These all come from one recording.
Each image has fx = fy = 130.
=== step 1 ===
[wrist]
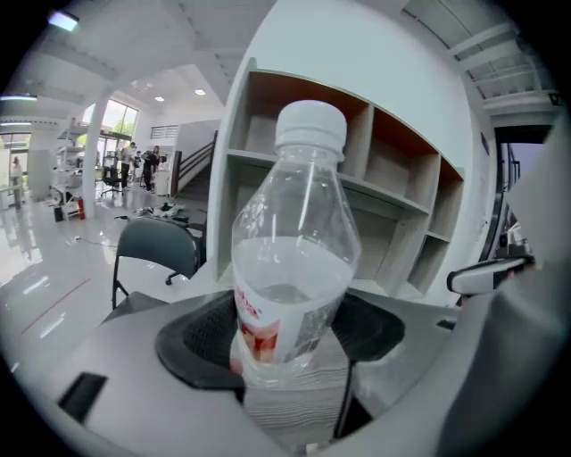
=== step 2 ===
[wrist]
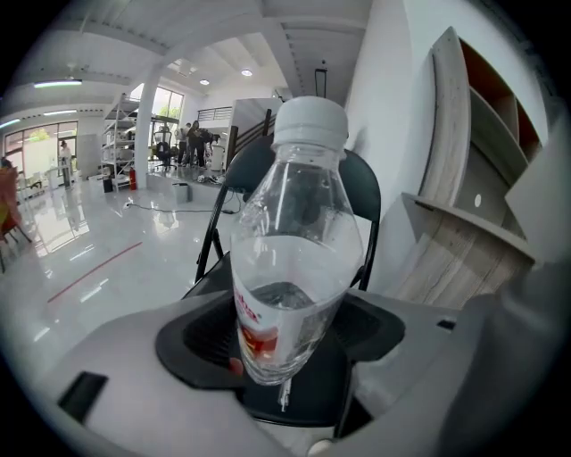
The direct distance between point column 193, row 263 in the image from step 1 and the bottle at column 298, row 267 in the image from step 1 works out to 55 centimetres.
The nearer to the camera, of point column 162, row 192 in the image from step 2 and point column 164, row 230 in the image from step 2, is point column 164, row 230 in the image from step 2.
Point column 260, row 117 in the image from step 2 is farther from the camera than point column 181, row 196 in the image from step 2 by 184 centimetres.
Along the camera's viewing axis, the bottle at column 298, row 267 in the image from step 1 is 4 centimetres out.
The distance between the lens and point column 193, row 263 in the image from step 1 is 45 centimetres.
